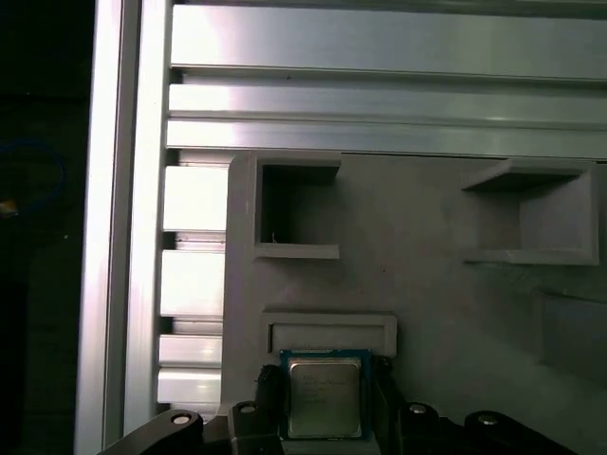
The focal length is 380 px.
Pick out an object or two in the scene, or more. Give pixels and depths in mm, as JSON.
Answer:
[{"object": "grey moulded tray", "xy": [427, 275], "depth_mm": 172}, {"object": "cpu", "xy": [323, 397], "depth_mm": 149}]

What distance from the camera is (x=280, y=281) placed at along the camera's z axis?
0.17 meters

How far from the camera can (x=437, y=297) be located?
172 mm

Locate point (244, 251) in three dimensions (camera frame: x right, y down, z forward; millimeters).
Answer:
(-27, 9, 173)

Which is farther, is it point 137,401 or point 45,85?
point 45,85

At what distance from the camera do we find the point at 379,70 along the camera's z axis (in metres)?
0.18

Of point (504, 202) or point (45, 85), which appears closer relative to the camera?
point (504, 202)

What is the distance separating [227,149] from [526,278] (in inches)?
6.05

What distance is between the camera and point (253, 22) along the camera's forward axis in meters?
0.18

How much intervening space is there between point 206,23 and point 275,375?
16.8 centimetres

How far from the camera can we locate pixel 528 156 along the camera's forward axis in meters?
0.18

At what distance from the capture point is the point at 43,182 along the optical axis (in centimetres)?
103.5

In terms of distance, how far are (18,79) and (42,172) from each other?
275mm

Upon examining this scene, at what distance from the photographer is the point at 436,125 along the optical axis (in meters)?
0.18

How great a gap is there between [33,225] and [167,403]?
1.09 metres

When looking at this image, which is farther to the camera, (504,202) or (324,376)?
(504,202)

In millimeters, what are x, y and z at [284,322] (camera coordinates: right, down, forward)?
(-8, 39, 161)

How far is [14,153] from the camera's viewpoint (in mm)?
1037
